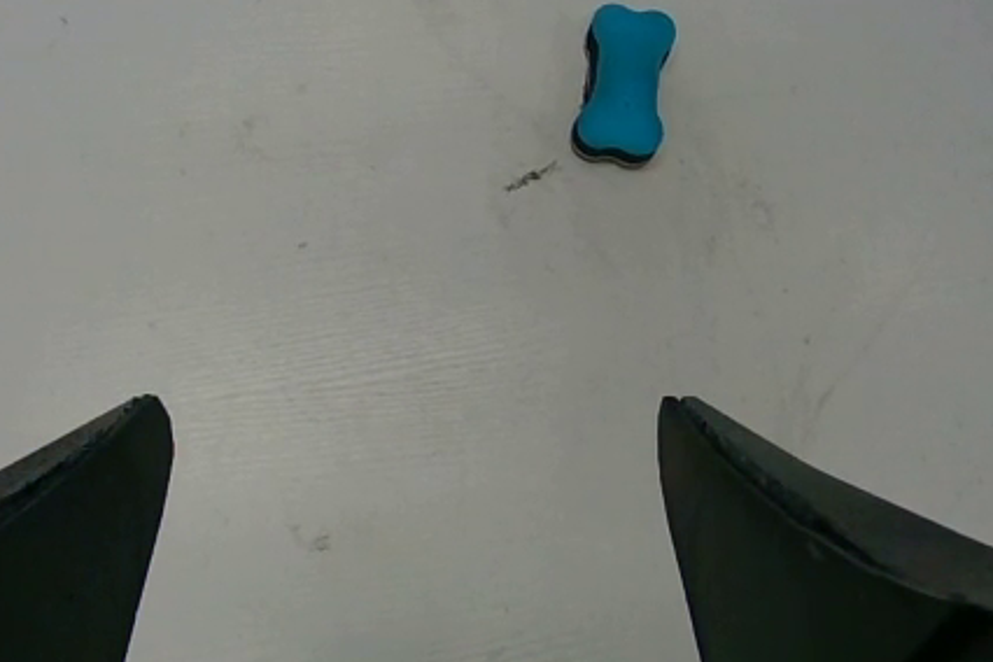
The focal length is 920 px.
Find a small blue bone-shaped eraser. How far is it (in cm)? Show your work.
Location: (621, 129)
Edges: (613, 162), (636, 12)
Apparent size = √((636 - 613)² + (162 - 12)²) = 152 px
Physical size ≈ 7.0 cm
Depth = focal length × physical size / apparent size = 920 × 7.0 / 152 = 42.4 cm
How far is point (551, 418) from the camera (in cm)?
40.1
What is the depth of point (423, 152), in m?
0.422
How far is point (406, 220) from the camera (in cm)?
41.5
